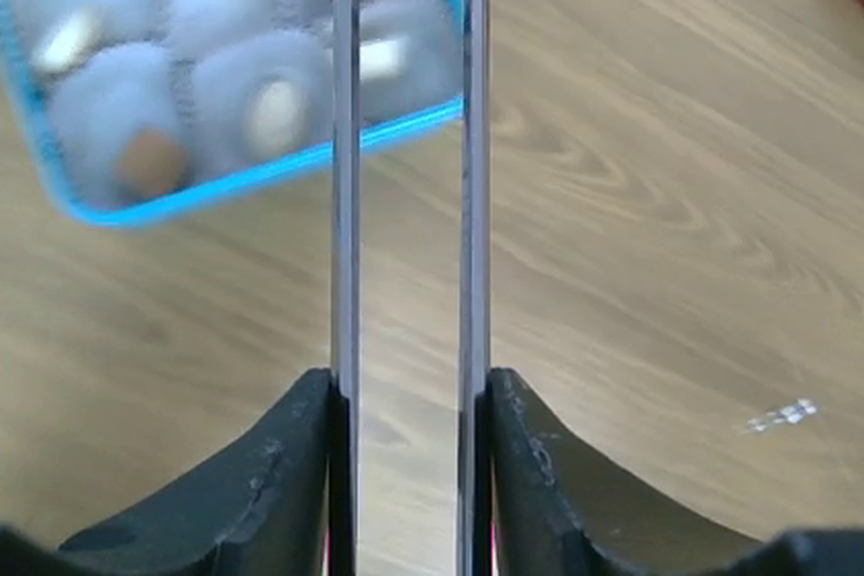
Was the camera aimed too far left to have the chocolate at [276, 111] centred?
No

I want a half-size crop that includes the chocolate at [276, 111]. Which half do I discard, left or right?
Right

